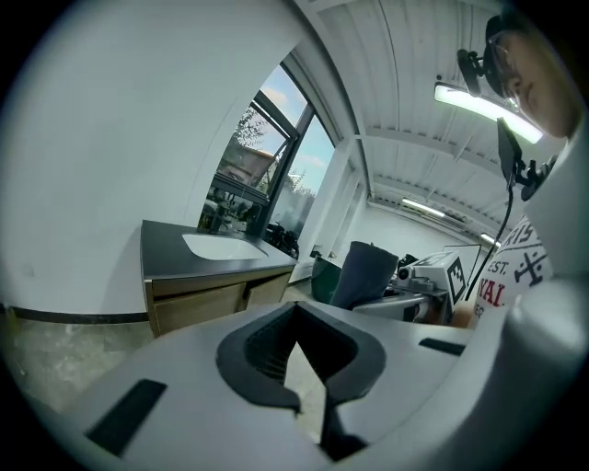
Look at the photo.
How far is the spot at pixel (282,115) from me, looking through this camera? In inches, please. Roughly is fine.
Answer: 47 inches.
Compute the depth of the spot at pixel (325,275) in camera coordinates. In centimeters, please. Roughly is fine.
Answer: 192 centimeters.
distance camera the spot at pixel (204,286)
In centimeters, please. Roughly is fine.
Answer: 42 centimeters.
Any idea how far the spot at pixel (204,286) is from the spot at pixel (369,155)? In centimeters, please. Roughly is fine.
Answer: 329 centimeters.
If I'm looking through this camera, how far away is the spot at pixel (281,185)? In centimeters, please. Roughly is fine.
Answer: 154 centimeters.
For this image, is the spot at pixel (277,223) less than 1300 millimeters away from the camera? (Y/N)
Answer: N.
